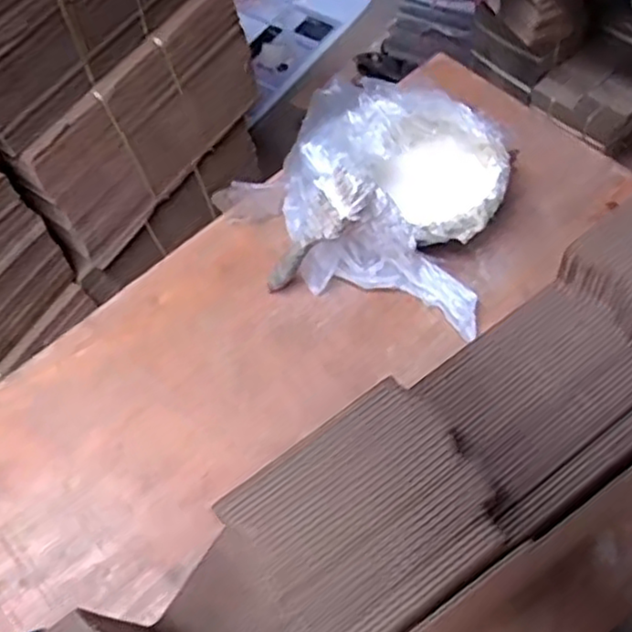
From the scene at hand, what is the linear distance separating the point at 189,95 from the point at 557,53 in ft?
2.522

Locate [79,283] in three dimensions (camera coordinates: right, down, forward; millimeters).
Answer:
(-429, -61, 1319)

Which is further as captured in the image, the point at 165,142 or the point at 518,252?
the point at 165,142

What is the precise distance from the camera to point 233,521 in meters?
0.252

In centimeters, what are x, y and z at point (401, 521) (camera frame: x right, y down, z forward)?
(2.9, 6.9, 24.1)

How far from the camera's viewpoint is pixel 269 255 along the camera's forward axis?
32.75 inches

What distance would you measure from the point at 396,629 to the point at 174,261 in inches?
26.18

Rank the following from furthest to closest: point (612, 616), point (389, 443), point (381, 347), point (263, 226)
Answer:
1. point (263, 226)
2. point (381, 347)
3. point (612, 616)
4. point (389, 443)

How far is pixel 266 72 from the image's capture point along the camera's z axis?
204.2cm

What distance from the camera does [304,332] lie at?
2.552 ft

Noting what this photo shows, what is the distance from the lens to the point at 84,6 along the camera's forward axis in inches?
40.91

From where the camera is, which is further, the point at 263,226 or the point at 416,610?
the point at 263,226

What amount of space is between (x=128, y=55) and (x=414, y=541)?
1.099 metres

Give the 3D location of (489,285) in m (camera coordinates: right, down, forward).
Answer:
(0.199, -0.035, 0.800)

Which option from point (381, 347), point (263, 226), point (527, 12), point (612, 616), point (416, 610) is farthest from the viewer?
point (527, 12)

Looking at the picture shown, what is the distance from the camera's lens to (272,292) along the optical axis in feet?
2.639

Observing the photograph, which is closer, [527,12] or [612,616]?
[612,616]

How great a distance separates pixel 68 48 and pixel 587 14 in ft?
3.118

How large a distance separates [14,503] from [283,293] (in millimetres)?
342

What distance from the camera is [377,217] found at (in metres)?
0.738

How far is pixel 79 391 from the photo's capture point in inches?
30.90

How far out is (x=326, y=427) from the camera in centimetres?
26.0

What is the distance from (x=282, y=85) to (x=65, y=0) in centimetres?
106.5
